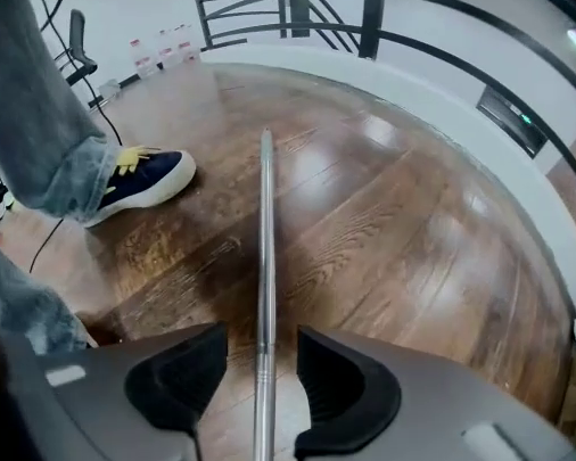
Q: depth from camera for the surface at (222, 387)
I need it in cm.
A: 11.3 centimeters
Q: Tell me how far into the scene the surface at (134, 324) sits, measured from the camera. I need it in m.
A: 0.130 meters
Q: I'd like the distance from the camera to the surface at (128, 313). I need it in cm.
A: 13.5 centimeters
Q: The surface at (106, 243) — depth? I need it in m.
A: 0.178 meters
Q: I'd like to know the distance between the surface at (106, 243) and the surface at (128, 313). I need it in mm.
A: 131 millimeters
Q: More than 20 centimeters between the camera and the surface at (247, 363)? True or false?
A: false
